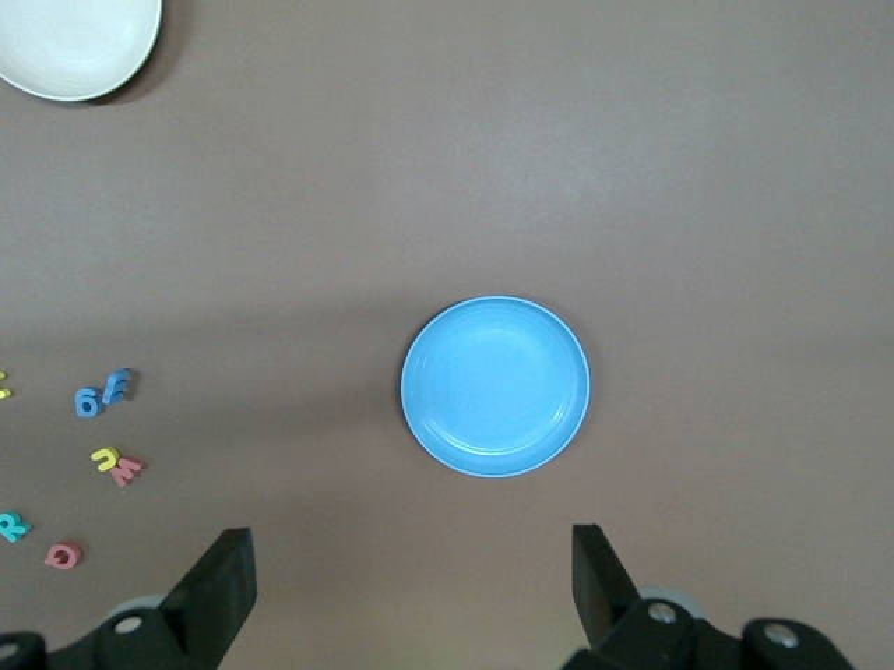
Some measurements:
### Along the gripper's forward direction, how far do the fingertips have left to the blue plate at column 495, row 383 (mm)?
417 mm

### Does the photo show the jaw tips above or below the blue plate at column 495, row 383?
Below

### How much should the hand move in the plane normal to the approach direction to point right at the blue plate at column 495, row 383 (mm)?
Right 63 mm, down 38 mm

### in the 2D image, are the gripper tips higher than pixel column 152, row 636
Yes

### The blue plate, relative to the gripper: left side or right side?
Right

